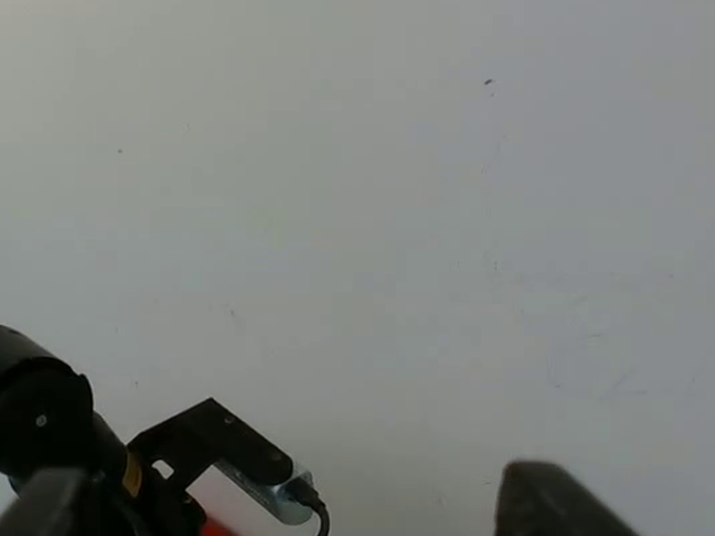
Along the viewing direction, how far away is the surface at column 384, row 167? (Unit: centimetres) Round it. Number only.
74
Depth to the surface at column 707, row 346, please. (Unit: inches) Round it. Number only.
28
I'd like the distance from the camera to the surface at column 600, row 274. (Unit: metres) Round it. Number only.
0.73
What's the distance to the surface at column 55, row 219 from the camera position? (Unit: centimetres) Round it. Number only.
86
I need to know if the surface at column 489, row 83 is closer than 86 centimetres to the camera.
Yes.
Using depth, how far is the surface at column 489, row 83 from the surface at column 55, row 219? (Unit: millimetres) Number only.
344
